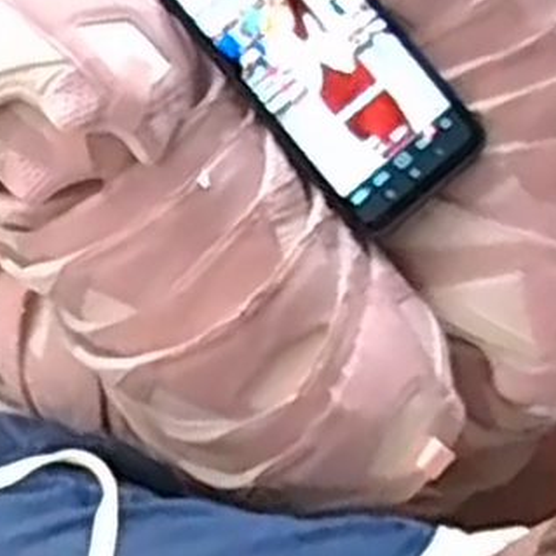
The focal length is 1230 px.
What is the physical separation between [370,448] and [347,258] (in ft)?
0.291

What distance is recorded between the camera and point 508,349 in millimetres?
628

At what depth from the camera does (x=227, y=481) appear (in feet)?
1.945

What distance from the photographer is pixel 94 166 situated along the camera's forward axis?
0.552 metres

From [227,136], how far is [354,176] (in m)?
0.065

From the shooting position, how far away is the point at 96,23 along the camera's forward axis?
0.531 metres

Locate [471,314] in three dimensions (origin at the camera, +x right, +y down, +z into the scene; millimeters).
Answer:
(96, 18, 628)

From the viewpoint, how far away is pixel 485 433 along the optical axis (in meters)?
0.706

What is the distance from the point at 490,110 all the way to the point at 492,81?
0.047 feet

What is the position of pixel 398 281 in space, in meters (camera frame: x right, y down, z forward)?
(0.058, 0.002, 0.601)

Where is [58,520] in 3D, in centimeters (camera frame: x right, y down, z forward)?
(-8.6, 9.4, 47.7)

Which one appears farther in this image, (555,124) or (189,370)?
(555,124)

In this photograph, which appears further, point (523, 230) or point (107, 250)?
point (523, 230)

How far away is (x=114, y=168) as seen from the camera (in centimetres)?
55.5

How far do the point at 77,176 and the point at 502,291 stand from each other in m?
0.221

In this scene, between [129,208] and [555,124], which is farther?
[555,124]

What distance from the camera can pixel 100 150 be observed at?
551 mm

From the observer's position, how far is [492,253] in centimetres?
62.2

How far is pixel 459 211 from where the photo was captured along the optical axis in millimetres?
625

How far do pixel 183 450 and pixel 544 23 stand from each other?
27.6 cm

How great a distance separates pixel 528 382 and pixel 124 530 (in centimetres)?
24.6
